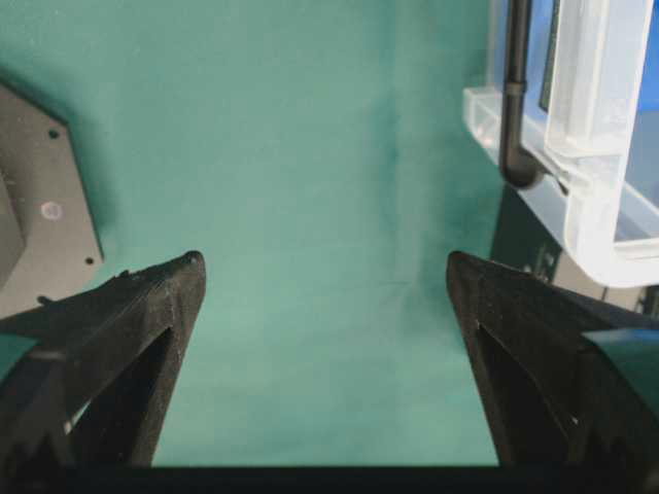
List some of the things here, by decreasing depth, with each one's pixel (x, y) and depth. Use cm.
blue plastic object: [535, 50], 29.1 cm
clear plastic container: [596, 136], 22.8 cm

